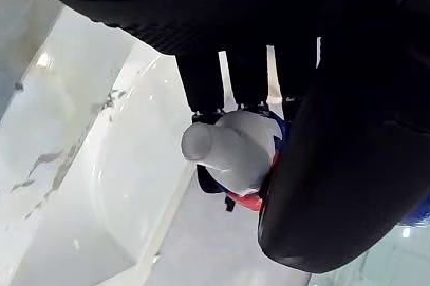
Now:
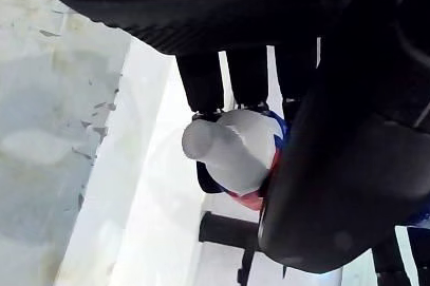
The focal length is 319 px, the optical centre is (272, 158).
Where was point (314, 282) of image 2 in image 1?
hidden
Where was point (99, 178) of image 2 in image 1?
hidden
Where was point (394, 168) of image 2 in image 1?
on the gripper
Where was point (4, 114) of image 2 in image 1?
out of view
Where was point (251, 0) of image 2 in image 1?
on the gripper
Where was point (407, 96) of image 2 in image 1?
on the gripper
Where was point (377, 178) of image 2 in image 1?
on the gripper
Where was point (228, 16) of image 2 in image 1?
on the gripper
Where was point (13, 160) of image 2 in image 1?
out of view
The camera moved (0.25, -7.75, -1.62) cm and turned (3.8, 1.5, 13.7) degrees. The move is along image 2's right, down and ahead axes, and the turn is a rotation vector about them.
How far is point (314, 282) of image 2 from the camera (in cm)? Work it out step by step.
Match in image 1: hidden, so can't triangulate
Depth ~ 65.0 cm
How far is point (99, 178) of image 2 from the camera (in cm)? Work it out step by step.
Match in image 1: hidden, so can't triangulate
Depth ~ 22.3 cm
